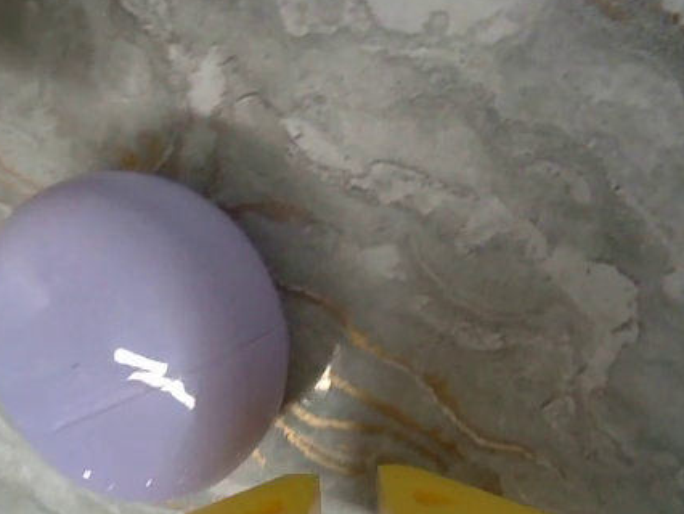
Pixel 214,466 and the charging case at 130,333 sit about 0.8 in from each other.
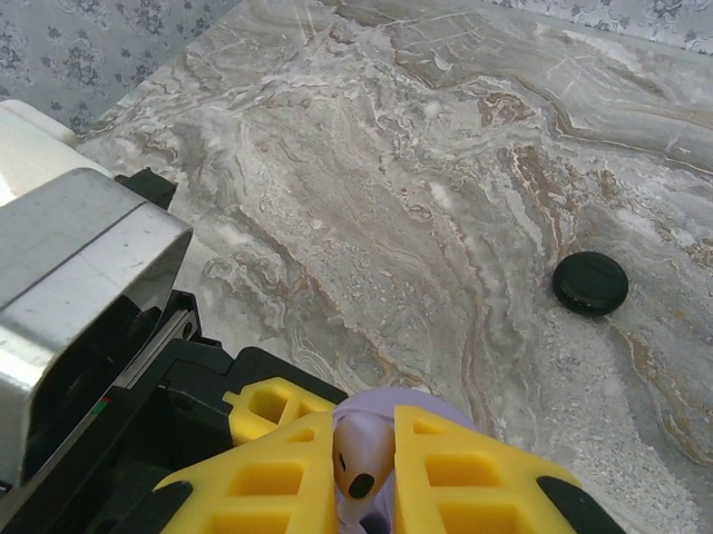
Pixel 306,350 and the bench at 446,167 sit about 8.2 in from each other.
